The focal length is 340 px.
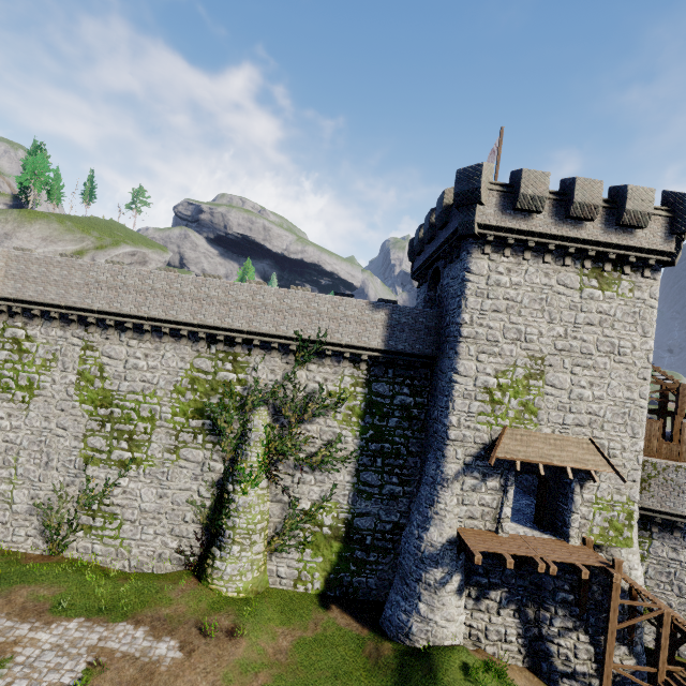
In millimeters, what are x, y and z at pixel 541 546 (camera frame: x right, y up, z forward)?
(9008, -9202, 15539)

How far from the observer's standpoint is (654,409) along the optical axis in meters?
21.0

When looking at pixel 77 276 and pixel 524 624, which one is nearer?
pixel 524 624

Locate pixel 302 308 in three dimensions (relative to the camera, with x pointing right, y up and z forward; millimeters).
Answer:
(-2206, 1912, 18828)

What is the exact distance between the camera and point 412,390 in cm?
1938

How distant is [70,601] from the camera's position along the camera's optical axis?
15422mm

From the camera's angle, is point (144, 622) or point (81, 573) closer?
point (144, 622)

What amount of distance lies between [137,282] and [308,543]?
17.1 m

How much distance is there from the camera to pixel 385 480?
754 inches

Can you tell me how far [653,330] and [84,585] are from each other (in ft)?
99.3

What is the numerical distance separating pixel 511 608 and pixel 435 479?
699 cm

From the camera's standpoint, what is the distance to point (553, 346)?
1667cm

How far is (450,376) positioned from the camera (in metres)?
16.7

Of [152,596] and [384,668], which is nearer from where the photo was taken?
[384,668]

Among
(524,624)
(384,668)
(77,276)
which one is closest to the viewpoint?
(384,668)

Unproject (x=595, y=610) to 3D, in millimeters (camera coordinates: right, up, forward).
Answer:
(11844, -12548, 16094)

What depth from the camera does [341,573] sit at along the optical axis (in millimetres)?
18891

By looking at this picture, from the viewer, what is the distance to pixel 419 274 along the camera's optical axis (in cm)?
2462

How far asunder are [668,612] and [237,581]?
63.4 ft

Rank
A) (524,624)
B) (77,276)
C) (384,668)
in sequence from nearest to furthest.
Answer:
1. (384,668)
2. (524,624)
3. (77,276)

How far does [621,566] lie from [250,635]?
16366mm

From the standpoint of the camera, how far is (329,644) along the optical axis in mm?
16125

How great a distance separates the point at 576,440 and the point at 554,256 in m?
8.93
